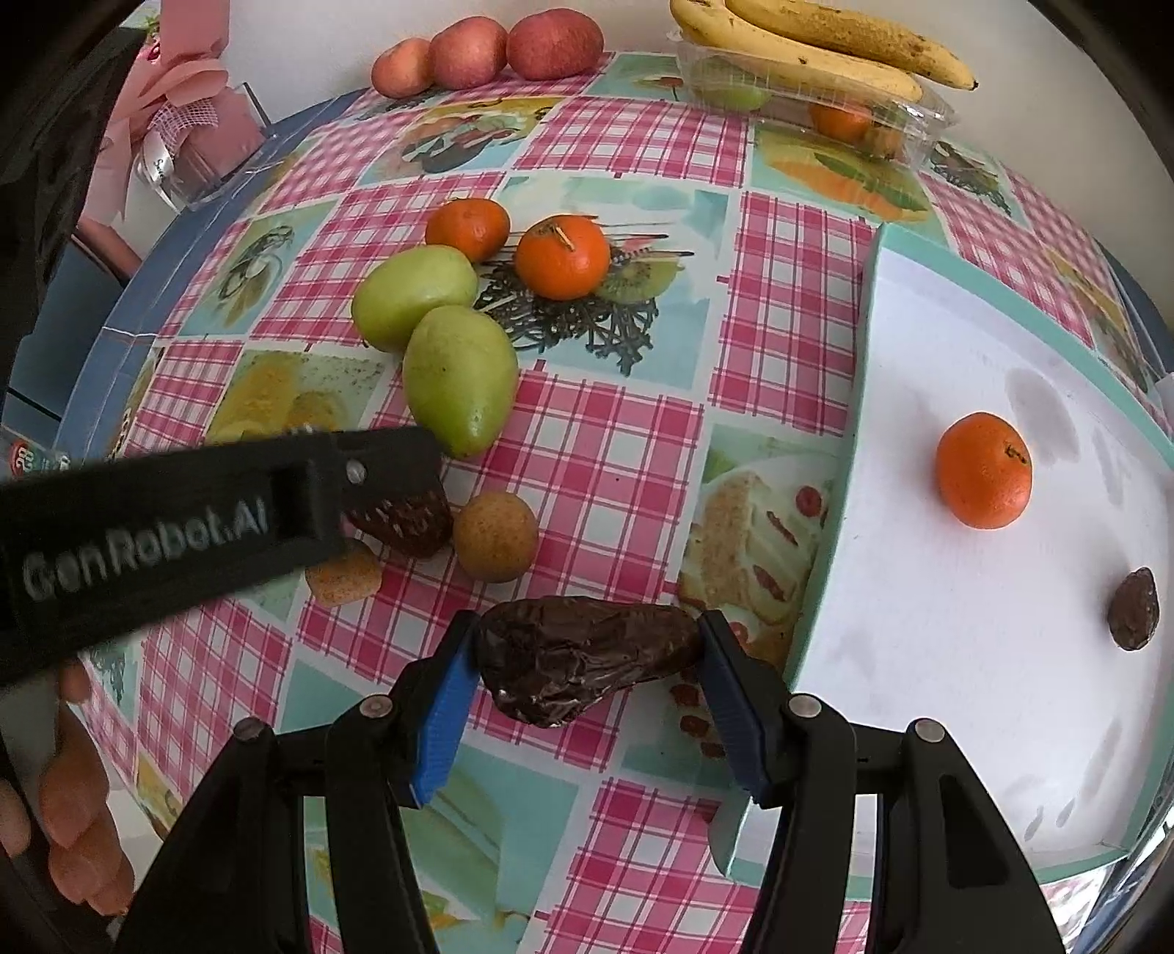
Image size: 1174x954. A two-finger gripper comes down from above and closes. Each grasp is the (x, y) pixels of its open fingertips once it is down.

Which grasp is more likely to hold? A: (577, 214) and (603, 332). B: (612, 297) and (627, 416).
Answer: A

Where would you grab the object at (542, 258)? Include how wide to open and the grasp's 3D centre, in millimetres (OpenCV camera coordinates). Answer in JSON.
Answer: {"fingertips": [[481, 307], [648, 241]], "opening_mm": 72, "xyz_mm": [-8, -91, 159]}

